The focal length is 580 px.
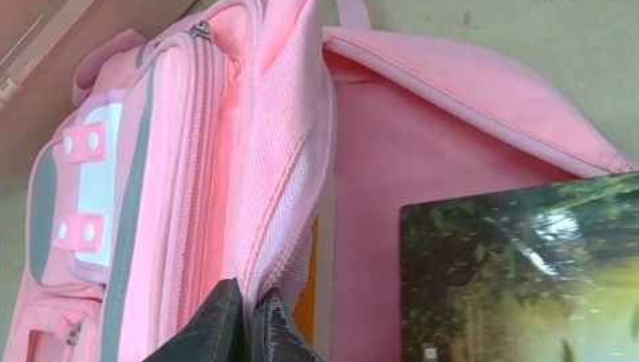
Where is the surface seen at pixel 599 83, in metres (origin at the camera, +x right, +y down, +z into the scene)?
(0.178, -0.062, 0.383)

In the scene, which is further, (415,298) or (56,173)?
(56,173)

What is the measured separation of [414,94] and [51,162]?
0.259 m

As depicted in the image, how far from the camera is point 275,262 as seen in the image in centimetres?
13.8

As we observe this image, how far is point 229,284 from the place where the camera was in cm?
13.3

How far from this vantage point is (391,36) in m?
0.358

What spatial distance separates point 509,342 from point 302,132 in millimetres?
134

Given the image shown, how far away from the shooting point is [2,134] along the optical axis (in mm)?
451

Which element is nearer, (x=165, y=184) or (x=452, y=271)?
(x=165, y=184)

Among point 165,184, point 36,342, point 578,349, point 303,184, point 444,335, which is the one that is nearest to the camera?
point 303,184

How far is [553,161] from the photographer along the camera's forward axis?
31.8 cm

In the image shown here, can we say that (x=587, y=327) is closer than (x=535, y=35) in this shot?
Yes

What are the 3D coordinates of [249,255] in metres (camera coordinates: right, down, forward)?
(-0.017, 0.018, 0.137)

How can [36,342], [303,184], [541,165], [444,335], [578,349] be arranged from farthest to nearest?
[36,342], [541,165], [444,335], [578,349], [303,184]

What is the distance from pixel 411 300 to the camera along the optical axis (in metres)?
0.259

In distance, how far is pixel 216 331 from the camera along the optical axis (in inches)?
4.06

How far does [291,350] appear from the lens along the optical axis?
9.5 cm

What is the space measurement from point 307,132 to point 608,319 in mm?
138

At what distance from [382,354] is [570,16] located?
0.835 ft

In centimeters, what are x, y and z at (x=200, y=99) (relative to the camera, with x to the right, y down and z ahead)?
(-3.9, -2.6, 18.4)

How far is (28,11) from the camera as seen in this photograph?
1.313 ft

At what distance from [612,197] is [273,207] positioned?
0.149 meters
